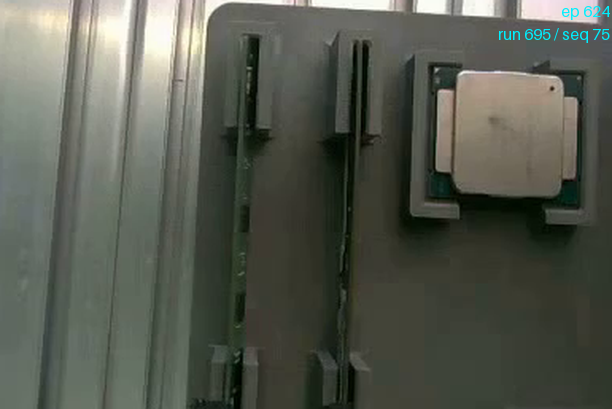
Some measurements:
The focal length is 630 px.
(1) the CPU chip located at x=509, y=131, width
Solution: 5.0 cm
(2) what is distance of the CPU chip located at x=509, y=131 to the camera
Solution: 21.3 cm
